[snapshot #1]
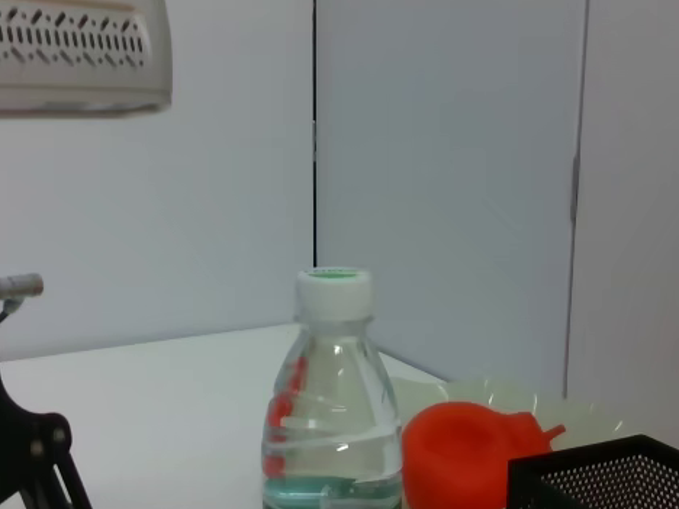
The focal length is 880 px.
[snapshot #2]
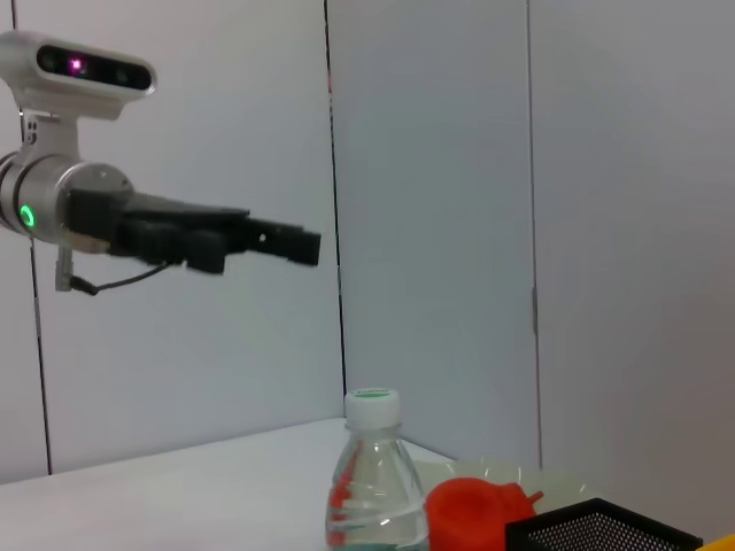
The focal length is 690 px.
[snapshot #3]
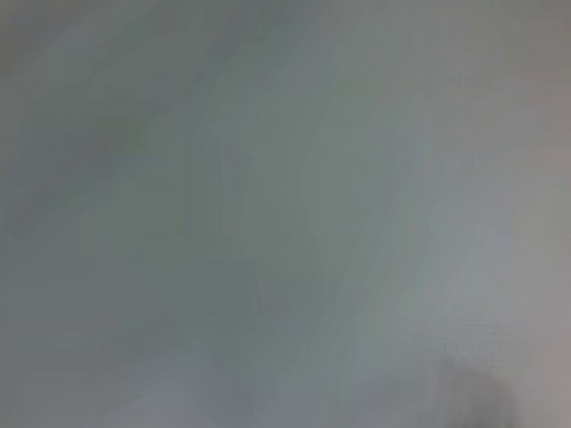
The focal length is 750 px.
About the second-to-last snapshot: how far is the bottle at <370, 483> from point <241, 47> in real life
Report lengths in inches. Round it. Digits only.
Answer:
28
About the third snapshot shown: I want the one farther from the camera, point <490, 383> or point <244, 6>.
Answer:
point <244, 6>
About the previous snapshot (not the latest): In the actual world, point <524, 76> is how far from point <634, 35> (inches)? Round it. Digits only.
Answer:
5
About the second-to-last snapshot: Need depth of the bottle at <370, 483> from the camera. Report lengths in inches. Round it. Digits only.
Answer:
15
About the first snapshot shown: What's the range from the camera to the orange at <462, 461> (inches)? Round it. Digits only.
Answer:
20
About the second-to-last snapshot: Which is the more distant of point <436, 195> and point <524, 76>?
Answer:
point <436, 195>
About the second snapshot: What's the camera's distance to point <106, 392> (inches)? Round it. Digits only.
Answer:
35
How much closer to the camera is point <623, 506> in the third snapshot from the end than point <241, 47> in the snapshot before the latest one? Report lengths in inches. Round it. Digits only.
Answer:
22
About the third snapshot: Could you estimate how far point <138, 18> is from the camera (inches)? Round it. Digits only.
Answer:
10
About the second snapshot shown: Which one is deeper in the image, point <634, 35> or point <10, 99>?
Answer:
point <10, 99>
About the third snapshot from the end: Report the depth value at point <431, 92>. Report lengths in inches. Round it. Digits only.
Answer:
31
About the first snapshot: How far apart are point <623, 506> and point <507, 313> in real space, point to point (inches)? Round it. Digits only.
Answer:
14
